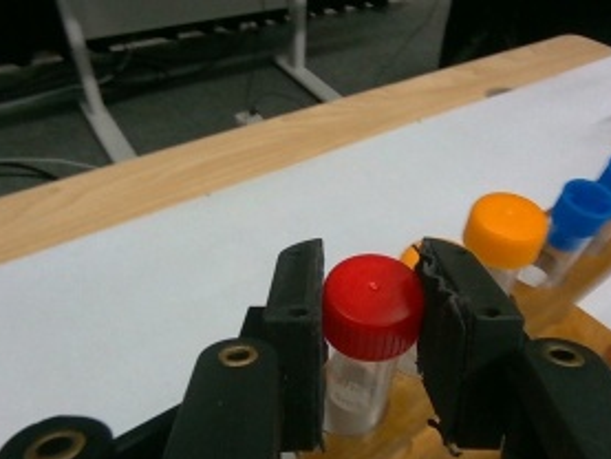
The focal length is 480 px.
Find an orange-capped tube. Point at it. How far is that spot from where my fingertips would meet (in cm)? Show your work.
Where the fingertips would meet: at (367, 297), depth ≈ 11.4 cm
Orange-capped tube: at (506, 223), depth ≈ 12.7 cm
Ahead = object depth - fingertip depth = 12.7 - 11.4 = 1.3 cm
Right of the fingertips ≈ 3.8 cm
Down from the fingertips ≈ -1.9 cm
Distance = √(ahead² + right² + down²) = √(1.3² + 3.8² + (-1.9)²) = 4.4 cm
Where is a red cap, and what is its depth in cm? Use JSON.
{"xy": [373, 294], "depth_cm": 9.3}
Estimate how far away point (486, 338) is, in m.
0.073
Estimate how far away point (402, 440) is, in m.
0.113
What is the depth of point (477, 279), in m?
0.085
